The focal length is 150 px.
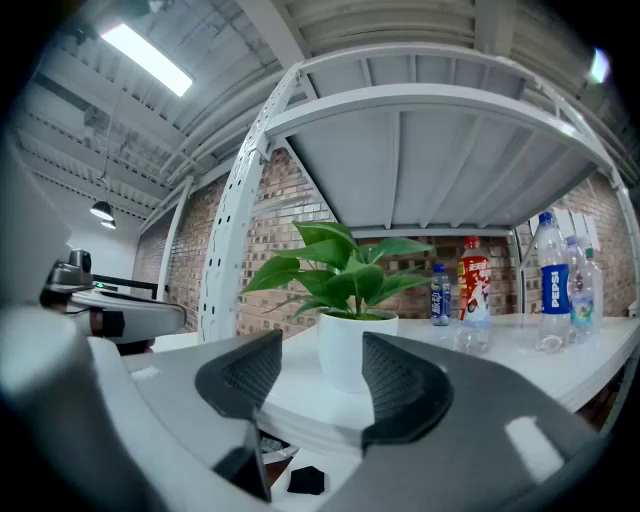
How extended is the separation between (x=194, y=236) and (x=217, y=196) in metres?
0.531

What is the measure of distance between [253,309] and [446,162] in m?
1.137

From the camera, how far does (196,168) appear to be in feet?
5.290

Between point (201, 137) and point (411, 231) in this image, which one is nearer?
point (411, 231)

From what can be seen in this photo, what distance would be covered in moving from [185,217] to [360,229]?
2.378 metres

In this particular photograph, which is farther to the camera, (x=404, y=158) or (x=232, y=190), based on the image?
(x=404, y=158)

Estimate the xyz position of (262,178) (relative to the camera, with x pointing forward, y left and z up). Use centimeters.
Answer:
(118.3, 52.2, 67.7)

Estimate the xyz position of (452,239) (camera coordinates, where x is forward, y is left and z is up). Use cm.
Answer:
(60.3, -63.7, 8.1)

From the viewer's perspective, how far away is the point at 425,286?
2.010 feet

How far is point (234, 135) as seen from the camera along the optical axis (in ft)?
4.009

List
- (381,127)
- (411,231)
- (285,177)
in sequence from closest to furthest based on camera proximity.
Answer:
(381,127) → (411,231) → (285,177)

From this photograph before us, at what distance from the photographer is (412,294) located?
0.626 metres

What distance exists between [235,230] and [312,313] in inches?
26.74

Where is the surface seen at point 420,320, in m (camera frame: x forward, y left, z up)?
(0.543, -0.413, -0.272)

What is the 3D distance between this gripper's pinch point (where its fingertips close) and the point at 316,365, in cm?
21.1

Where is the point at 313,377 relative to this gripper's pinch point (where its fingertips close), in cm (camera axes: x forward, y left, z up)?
(10.2, 0.8, -14.7)

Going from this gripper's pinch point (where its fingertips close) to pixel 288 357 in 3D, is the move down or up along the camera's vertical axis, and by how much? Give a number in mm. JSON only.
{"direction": "down", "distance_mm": 162}

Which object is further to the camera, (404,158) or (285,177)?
(285,177)

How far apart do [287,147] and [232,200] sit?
0.182 m

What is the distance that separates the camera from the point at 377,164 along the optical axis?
322mm

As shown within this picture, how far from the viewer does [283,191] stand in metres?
1.048

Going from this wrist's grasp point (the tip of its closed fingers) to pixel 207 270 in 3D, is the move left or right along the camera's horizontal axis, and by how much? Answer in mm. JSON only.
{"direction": "left", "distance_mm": 148}

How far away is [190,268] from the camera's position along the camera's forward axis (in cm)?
131.4

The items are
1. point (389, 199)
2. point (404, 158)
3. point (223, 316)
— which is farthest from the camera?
point (389, 199)

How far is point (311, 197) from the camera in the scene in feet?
3.089

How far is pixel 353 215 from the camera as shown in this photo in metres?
0.597

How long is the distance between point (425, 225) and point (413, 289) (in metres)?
0.295
